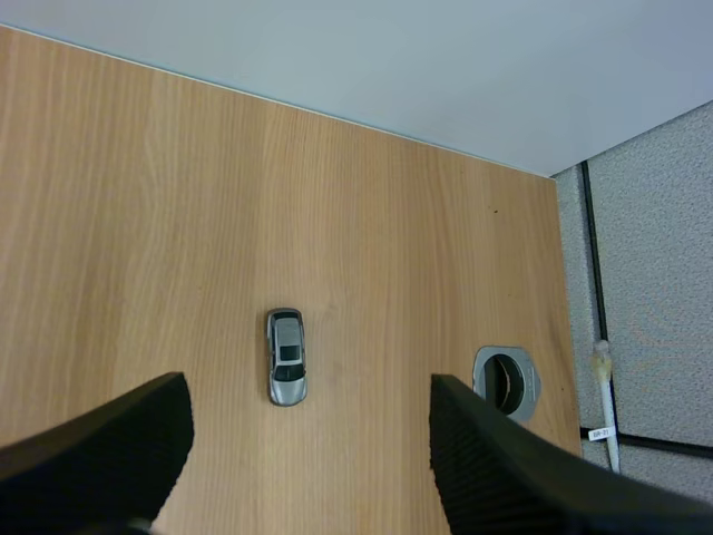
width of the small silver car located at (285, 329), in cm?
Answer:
2.4 centimetres.
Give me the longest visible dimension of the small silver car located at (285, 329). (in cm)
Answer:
6.6 centimetres.
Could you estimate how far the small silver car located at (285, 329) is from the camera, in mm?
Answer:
300 millimetres.
